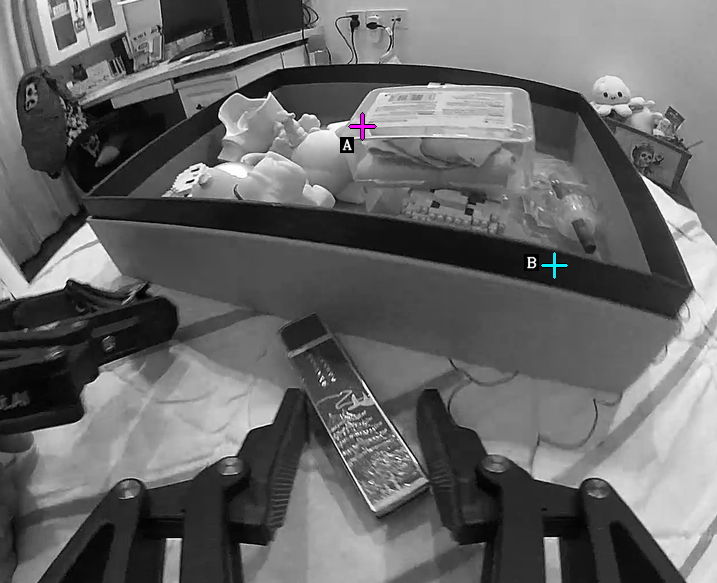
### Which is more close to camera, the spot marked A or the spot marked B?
The spot marked B.

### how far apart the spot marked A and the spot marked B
112 mm.

